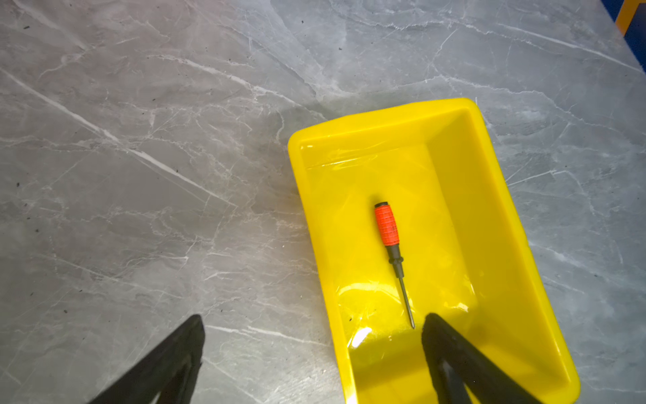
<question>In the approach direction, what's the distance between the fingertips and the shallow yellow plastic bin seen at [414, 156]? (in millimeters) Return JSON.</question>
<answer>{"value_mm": 202}</answer>
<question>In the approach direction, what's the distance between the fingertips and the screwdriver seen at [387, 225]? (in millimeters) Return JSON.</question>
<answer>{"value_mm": 139}</answer>
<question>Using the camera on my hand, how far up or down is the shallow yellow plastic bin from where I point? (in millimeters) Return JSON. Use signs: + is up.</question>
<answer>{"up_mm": 8}</answer>
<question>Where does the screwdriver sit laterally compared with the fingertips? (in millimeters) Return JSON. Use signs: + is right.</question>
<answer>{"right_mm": 76}</answer>
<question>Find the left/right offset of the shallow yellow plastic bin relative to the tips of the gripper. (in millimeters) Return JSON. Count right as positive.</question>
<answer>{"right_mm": 120}</answer>
